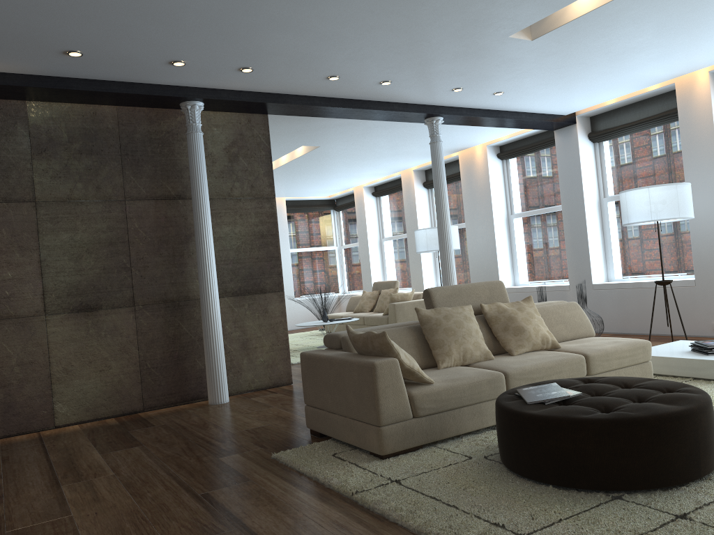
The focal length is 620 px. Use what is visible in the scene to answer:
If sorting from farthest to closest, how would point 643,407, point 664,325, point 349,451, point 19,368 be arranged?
point 664,325
point 19,368
point 349,451
point 643,407

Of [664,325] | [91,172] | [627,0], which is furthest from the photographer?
[664,325]

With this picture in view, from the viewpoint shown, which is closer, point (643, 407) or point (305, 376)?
point (643, 407)

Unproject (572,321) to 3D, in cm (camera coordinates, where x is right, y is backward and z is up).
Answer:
(181, -520, -45)

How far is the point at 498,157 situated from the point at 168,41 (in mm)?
6602

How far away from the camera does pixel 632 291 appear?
26.1 ft

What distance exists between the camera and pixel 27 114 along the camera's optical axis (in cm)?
546

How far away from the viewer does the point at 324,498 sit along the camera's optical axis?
3075mm

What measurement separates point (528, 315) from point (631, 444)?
2127 mm

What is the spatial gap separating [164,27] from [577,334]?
402 centimetres

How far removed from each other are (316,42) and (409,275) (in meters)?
8.10

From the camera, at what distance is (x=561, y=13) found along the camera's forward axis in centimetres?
512

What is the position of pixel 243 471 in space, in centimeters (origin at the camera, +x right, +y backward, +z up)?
(-67, -364, -121)

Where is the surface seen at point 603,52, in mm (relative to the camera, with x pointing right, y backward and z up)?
(2358, -5914, 2057)

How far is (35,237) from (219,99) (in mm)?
2078

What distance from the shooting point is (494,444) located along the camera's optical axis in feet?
11.9

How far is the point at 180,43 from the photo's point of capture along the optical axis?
4.76 m

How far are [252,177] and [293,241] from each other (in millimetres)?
8075

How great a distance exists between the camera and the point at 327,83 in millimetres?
6079

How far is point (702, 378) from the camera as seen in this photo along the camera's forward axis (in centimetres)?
488

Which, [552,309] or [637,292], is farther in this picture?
[637,292]

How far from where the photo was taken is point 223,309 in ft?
20.5

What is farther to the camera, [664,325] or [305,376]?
[664,325]
